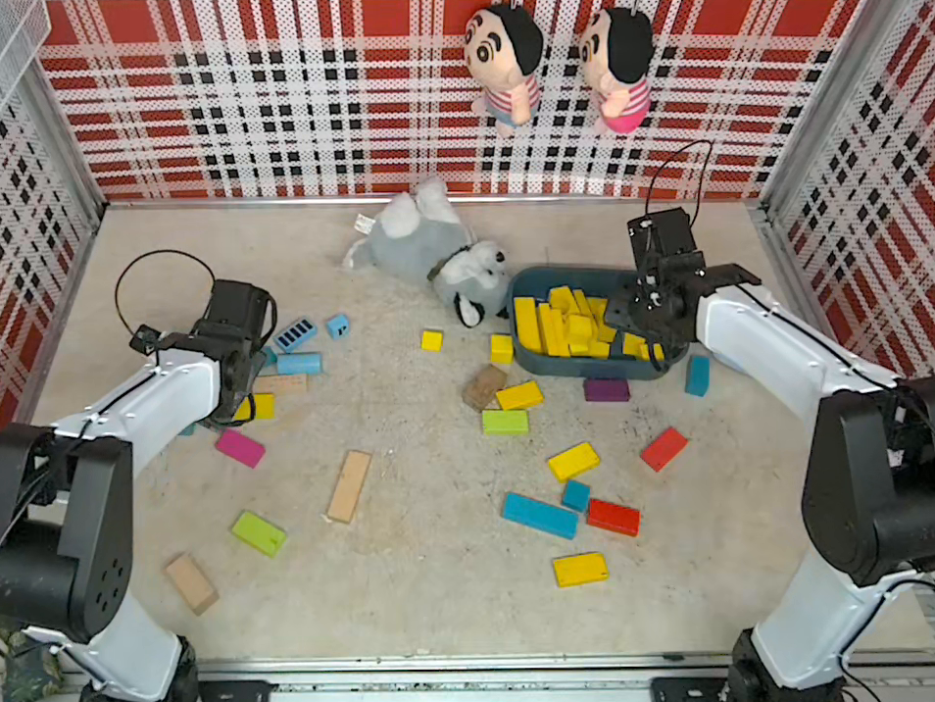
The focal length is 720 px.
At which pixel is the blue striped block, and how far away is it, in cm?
(298, 330), 105.4 cm
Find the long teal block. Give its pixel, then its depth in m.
(528, 511), 0.892 m
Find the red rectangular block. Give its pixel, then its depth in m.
(622, 521), 0.886 m
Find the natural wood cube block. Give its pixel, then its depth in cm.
(190, 578), 82.5 cm
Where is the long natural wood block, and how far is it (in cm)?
(343, 506), 89.2 cm
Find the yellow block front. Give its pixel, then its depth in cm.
(583, 568), 84.6 cm
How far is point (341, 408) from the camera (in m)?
0.99
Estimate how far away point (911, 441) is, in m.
0.53
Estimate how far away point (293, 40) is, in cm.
104.2
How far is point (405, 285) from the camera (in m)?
1.12
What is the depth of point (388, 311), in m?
1.09
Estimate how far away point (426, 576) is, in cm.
85.1
